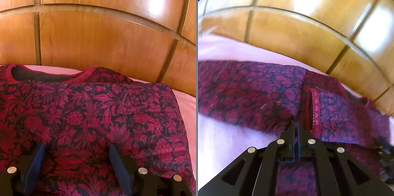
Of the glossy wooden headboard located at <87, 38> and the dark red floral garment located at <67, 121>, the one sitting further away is the glossy wooden headboard.
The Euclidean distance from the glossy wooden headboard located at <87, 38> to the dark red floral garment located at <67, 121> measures 24.0 centimeters.
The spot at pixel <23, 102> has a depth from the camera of 13.5 centimeters.
